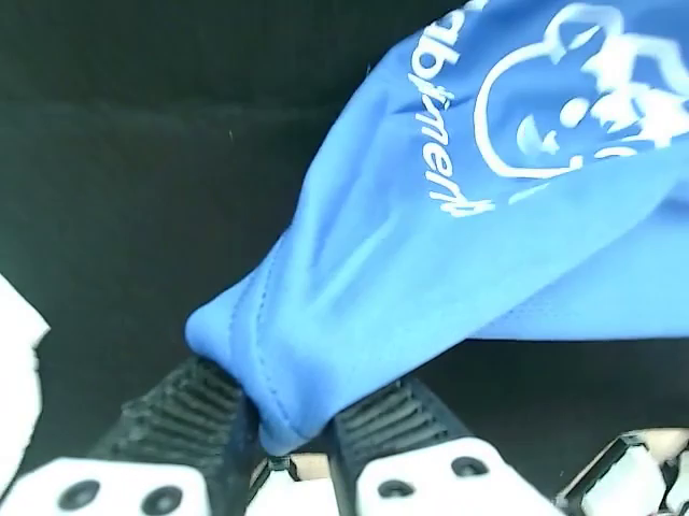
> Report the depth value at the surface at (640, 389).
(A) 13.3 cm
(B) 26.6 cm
B
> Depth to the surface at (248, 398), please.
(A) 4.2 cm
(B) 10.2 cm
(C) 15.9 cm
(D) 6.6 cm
B
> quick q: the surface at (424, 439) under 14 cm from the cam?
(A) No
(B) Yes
B
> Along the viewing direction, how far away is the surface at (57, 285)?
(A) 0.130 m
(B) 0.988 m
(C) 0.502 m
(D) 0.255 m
D
